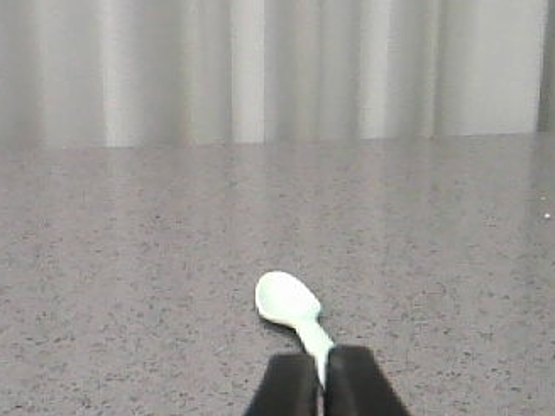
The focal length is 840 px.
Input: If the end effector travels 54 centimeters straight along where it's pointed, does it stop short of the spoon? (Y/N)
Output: N
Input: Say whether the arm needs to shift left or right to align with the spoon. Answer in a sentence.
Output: It's left for the spoon.
